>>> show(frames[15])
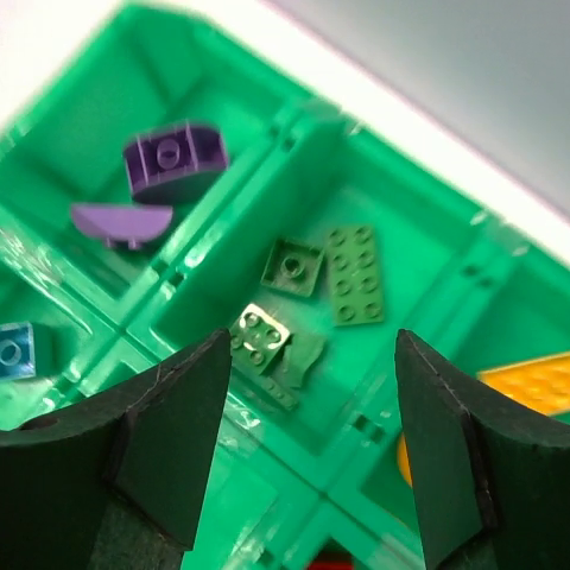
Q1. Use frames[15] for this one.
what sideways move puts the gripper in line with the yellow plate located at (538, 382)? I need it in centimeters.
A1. 12.7 cm right

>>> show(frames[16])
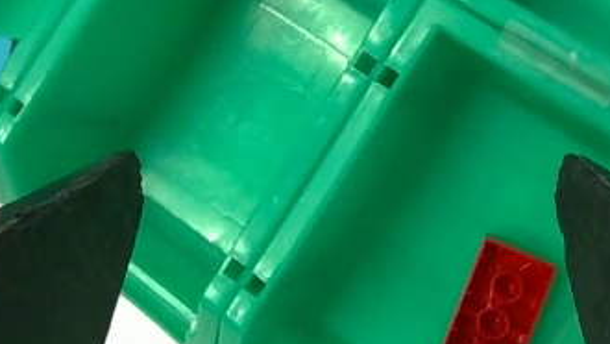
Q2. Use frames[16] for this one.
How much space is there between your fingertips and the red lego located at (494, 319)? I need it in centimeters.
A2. around 18.0 cm

